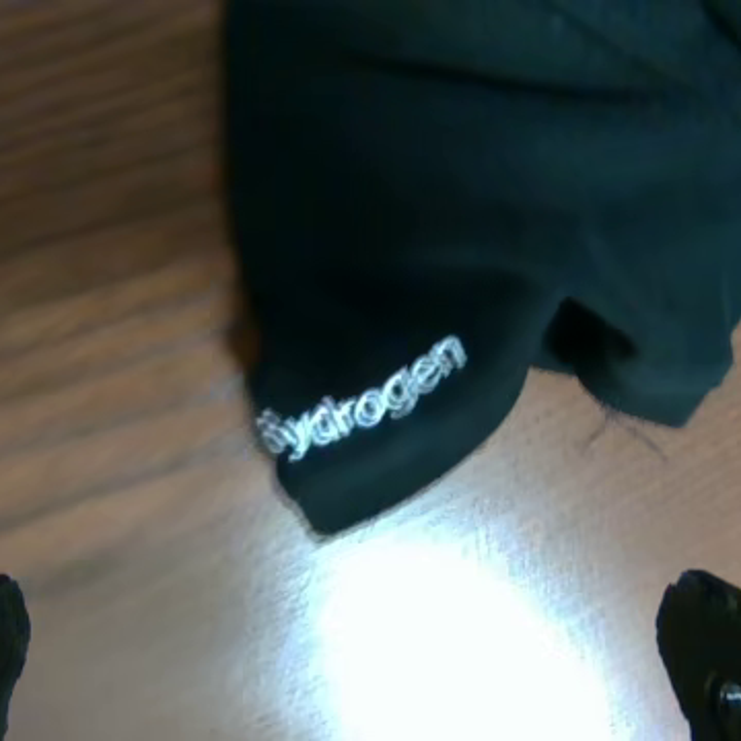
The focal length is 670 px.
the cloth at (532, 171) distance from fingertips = 11 cm
